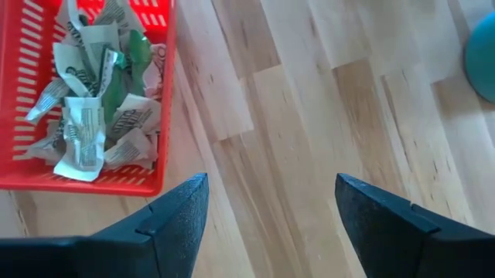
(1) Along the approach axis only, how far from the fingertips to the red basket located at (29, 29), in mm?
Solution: 106
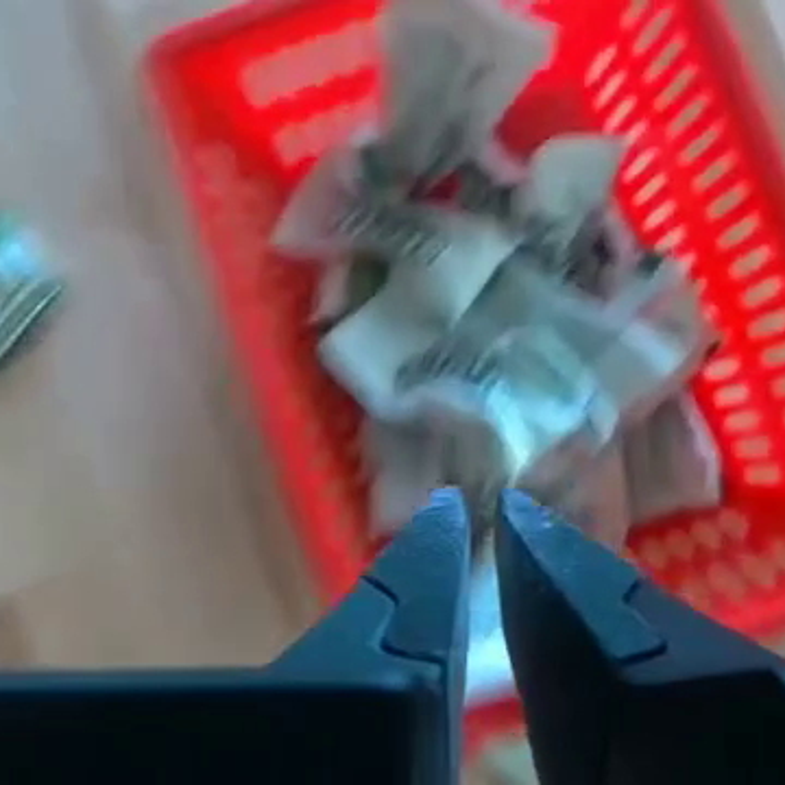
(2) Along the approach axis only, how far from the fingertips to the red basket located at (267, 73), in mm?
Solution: 75
